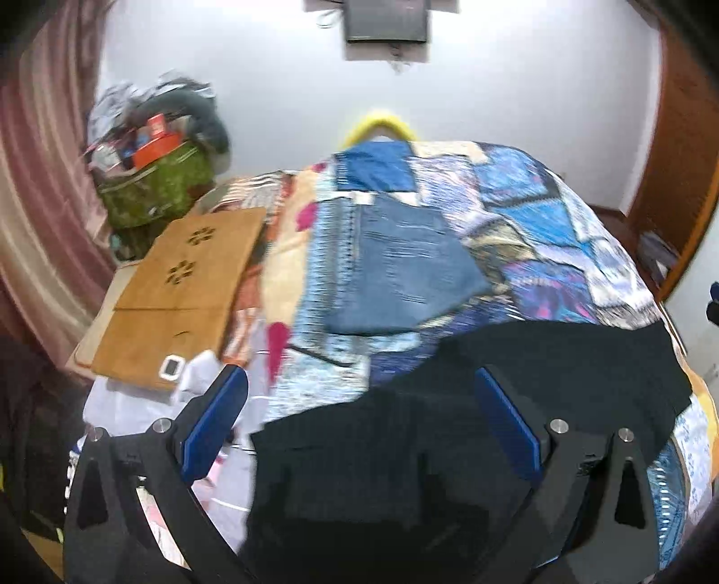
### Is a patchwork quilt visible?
Yes.

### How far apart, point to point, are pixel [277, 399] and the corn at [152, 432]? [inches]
The camera can't see the corn from here.

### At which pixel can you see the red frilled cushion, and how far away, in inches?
This photo doesn't show any red frilled cushion.

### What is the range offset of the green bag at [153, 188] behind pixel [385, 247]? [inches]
Approximately 19.4 inches.

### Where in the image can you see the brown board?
[179, 287]

